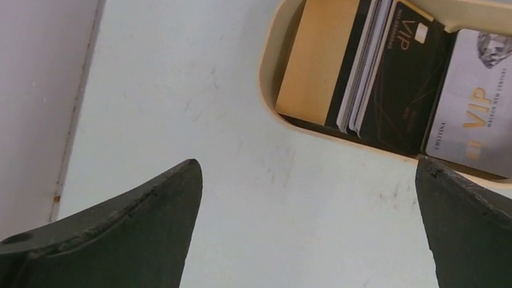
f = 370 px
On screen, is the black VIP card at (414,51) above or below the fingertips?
In the picture, the black VIP card at (414,51) is above the fingertips.

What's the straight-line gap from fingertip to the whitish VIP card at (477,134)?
Measured at the fingertips, my distance to the whitish VIP card at (477,134) is 131 mm.

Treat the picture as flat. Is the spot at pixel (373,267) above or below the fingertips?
In the picture, the spot at pixel (373,267) is below the fingertips.

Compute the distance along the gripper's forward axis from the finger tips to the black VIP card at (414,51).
Only counting the approach direction, the black VIP card at (414,51) is forward of the fingertip plane by 100 mm.

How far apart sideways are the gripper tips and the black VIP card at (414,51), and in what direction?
The left/right displacement of the black VIP card at (414,51) relative to the tool tip is 66 mm to the right.

